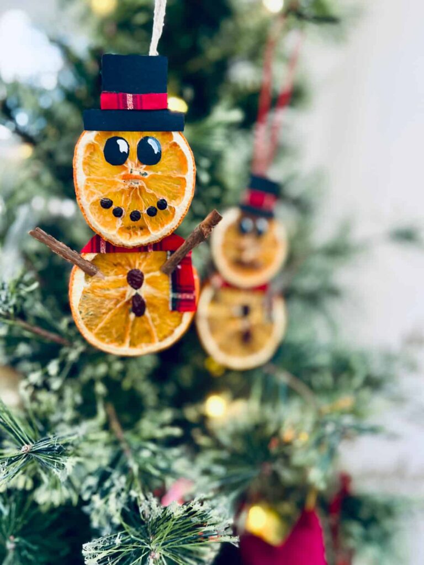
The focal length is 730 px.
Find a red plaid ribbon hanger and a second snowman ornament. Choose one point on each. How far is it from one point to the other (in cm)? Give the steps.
Red plaid ribbon hanger: pixel (265, 100), depth ≈ 52.7 cm
Second snowman ornament: pixel (133, 213), depth ≈ 37.6 cm
Difference in the image plane ≈ 12.5 cm
Depth difference = 52.7 - 37.6 = 15.1 cm
Straight-line distance = √(difference in the image plane² + depth difference²) = √(12.5² + 15.1²) = 19.6 cm
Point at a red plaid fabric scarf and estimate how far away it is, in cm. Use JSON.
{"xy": [177, 277], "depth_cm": 39.3}
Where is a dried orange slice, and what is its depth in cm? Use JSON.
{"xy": [126, 304], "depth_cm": 39.4}
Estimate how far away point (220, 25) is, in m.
0.54
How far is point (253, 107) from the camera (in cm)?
55.0
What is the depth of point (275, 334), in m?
0.52
